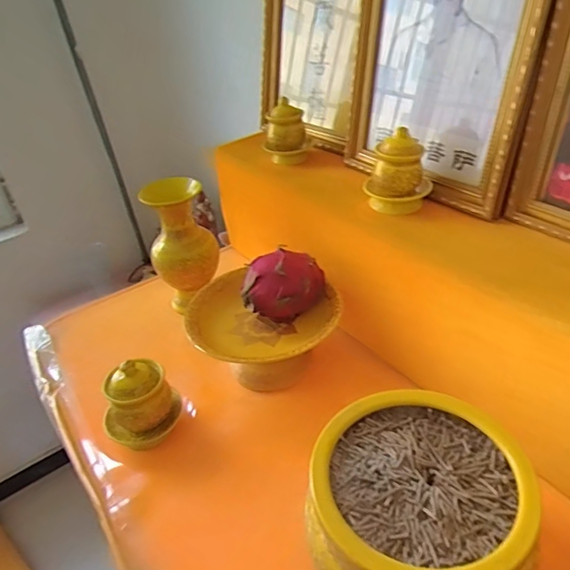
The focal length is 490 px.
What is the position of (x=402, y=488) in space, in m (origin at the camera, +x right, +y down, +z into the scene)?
(0.096, 0.165, 0.399)

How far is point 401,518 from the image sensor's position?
383mm

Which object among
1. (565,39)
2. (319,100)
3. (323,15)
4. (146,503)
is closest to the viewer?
(565,39)

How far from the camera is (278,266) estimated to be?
0.615 m

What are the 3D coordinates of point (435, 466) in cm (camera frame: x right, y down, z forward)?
(12.7, 15.3, 41.4)

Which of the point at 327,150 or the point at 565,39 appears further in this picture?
the point at 327,150

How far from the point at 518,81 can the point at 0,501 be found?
6.064 ft

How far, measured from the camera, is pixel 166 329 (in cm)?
82.4

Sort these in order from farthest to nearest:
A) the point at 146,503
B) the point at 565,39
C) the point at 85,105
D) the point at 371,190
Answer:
the point at 85,105 → the point at 371,190 → the point at 146,503 → the point at 565,39

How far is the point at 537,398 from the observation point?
0.491 meters

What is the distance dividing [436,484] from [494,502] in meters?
0.045

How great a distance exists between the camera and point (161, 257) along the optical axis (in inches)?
30.20

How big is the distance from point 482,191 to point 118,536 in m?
0.557

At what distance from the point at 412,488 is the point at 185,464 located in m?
0.285

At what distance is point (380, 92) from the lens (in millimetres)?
847

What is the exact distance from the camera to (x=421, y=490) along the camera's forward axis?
1.297ft

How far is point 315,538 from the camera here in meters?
0.411

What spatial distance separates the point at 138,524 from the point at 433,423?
1.092 ft

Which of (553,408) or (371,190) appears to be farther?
(371,190)

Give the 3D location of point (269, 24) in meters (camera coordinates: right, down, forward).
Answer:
(-0.027, -0.453, 0.853)

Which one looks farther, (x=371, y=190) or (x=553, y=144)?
(x=371, y=190)

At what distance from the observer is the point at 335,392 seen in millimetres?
643

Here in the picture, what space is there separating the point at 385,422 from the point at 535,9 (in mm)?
423
